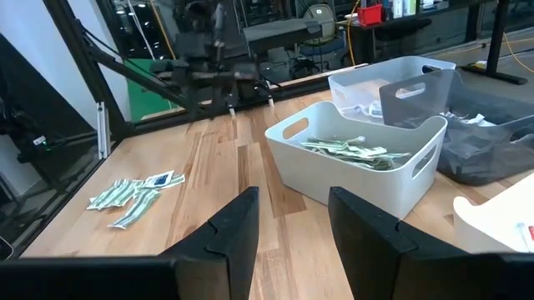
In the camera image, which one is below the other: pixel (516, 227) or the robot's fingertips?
pixel (516, 227)
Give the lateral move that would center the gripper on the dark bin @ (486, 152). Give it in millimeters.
right by 242 mm
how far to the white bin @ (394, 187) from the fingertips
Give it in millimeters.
187 mm
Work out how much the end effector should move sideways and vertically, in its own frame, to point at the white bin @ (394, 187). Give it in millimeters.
right by 108 mm and down by 70 mm
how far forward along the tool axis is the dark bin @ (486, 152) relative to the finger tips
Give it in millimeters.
199 mm
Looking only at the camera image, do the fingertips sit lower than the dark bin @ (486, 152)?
yes
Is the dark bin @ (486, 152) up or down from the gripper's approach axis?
down
